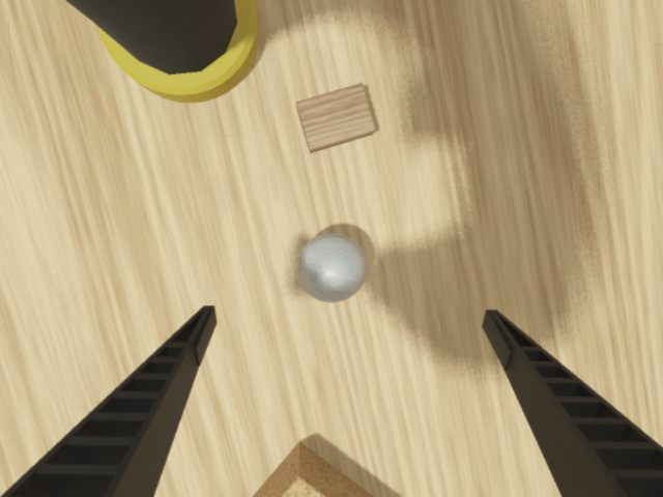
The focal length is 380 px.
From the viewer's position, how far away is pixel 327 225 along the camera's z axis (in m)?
0.254

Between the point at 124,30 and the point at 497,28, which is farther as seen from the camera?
the point at 497,28

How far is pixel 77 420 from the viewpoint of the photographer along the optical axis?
255 millimetres

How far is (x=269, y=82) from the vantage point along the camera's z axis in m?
0.242

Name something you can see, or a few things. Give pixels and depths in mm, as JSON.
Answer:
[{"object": "ball", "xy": [332, 267], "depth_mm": 213}, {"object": "block", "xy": [336, 117], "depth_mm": 232}]

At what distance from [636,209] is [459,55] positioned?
16.4 cm

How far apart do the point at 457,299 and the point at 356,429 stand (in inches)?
4.51

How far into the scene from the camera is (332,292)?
0.715 ft

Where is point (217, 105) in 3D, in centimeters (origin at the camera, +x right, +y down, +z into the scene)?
(-7.2, -9.0, 24.1)

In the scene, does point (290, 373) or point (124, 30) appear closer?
point (124, 30)

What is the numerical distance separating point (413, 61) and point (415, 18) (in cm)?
2.7

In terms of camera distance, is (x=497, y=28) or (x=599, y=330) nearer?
(x=497, y=28)

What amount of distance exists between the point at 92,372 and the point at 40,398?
38mm

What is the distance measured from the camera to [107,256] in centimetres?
24.6

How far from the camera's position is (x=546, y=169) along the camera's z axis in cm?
26.0

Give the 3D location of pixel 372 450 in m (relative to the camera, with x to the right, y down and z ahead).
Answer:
(0.029, 0.143, 0.271)

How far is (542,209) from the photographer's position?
26.3cm

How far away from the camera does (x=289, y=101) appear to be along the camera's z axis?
0.244 meters
